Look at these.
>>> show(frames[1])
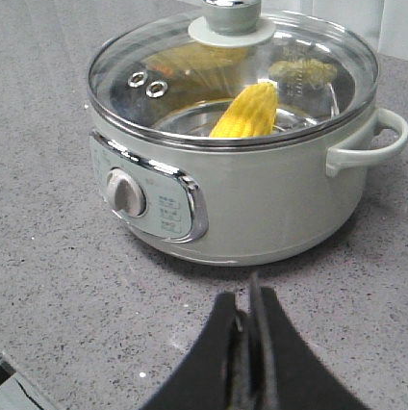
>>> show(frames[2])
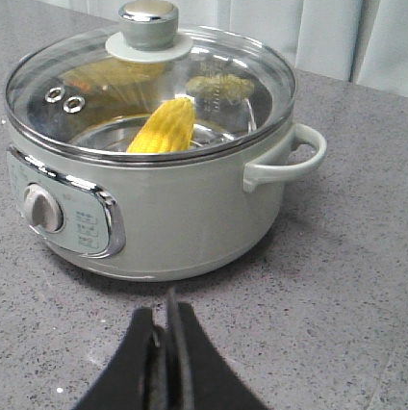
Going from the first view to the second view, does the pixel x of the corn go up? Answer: no
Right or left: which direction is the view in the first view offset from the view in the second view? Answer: left
